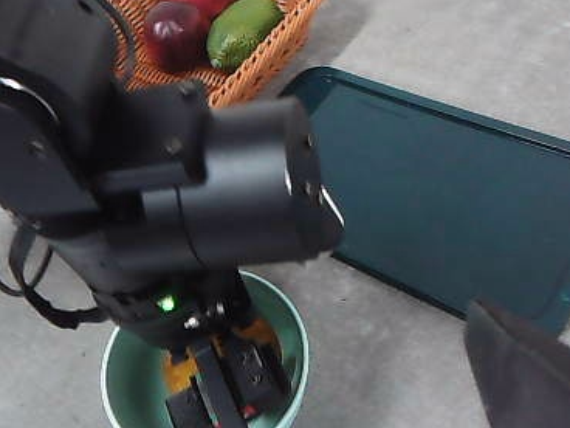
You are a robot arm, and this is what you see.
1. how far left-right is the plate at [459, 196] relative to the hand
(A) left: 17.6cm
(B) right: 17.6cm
B
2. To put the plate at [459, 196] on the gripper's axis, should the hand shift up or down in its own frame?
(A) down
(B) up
A
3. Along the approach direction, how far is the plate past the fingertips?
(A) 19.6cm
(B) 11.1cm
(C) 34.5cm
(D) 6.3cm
C
